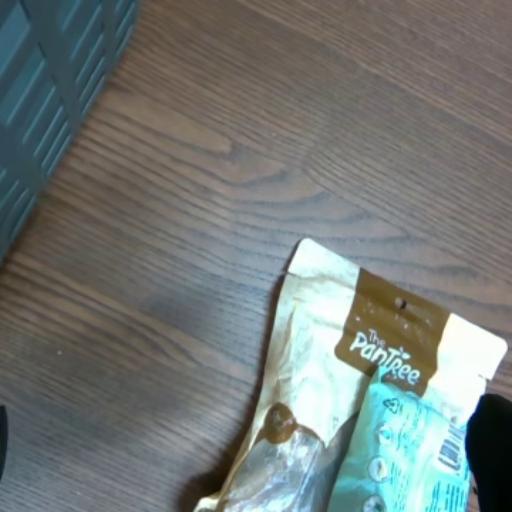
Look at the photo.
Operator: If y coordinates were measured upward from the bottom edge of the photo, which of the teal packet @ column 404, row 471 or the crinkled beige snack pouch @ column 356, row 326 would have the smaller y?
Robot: the teal packet
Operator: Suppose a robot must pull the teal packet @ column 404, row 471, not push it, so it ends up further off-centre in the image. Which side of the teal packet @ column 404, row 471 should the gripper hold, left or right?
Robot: right
